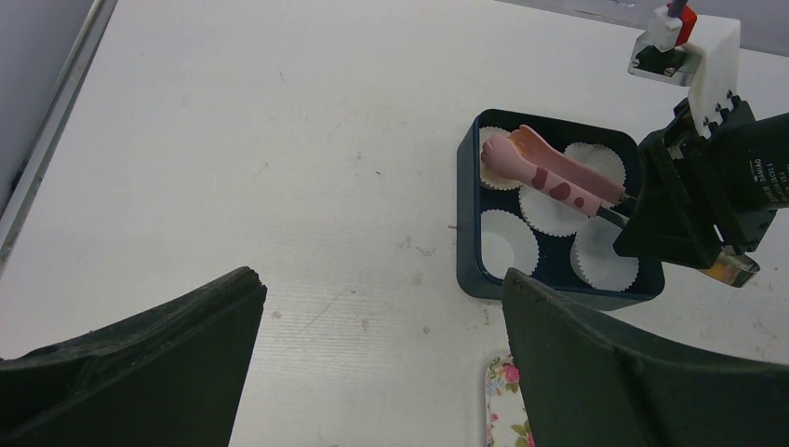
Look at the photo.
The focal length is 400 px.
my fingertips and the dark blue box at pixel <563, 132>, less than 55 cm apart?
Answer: yes
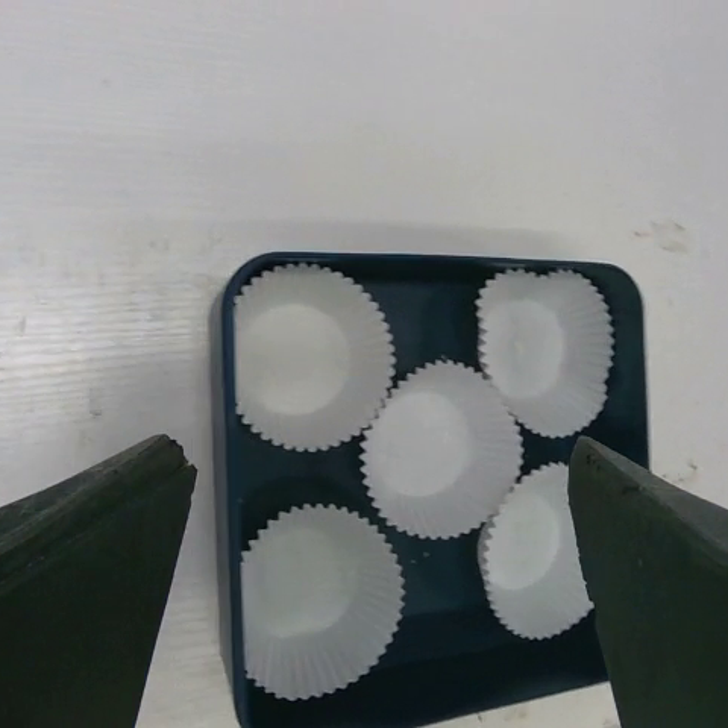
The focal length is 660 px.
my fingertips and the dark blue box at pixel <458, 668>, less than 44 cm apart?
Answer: yes
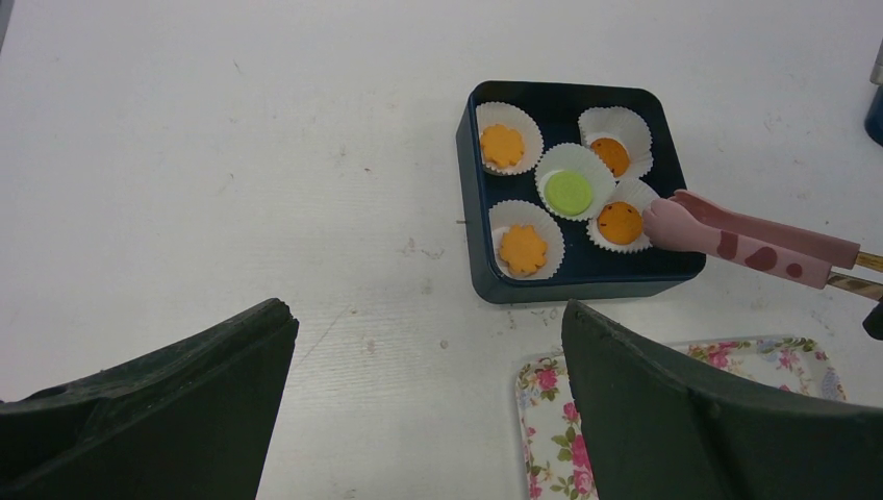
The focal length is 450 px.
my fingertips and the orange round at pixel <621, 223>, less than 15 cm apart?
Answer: no
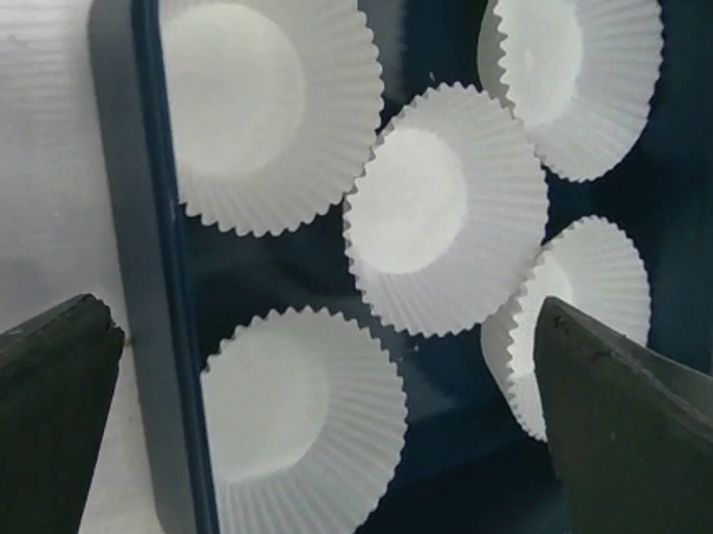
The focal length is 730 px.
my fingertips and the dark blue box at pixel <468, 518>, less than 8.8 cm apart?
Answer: no
